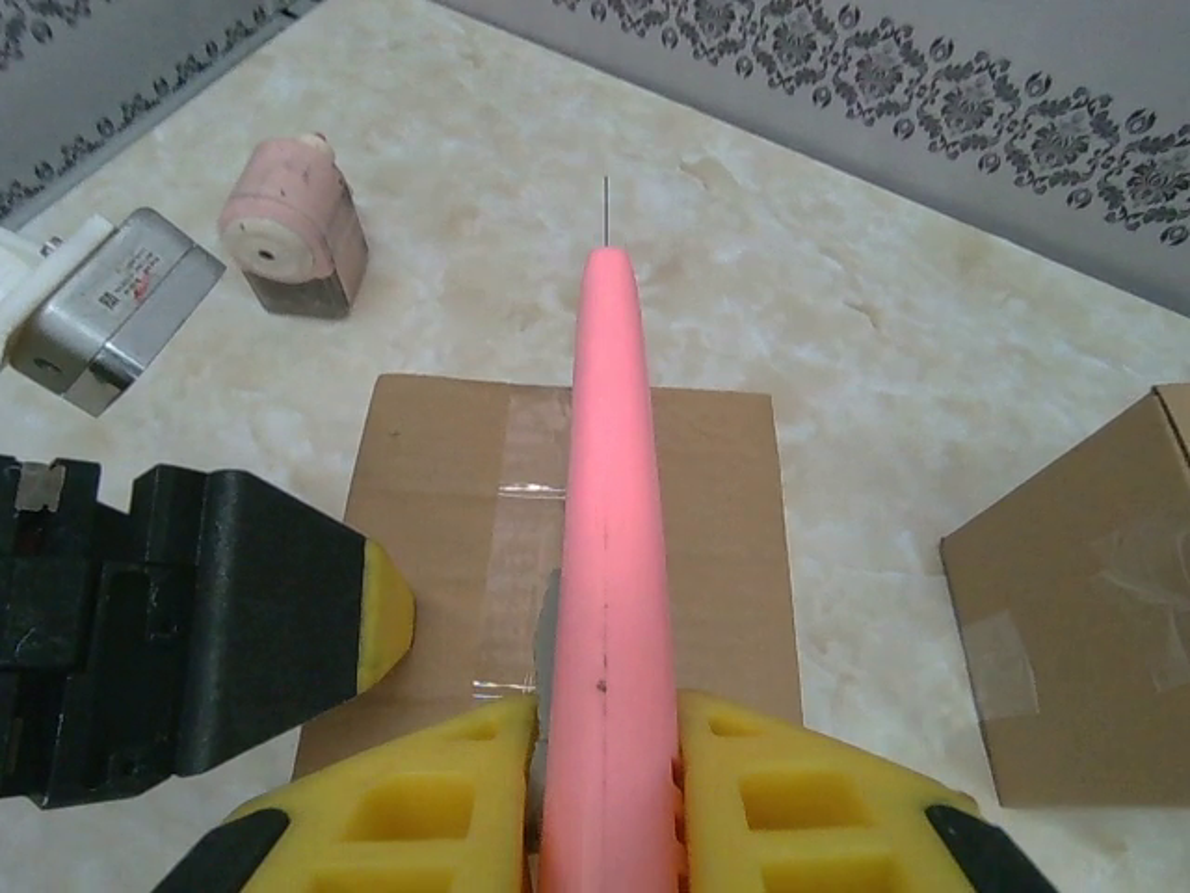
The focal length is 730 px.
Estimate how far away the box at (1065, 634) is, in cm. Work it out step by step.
Real span ≈ 14.0 cm
Edges: (1065, 456), (1065, 802)
Apparent span = 802 - 456 = 346 px
Distance = focal length · real span / apparent span = 730 · 14.0 / 346 = 29.5 cm
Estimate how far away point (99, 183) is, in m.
0.506
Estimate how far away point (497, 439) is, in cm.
23.2
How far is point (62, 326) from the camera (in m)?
0.161
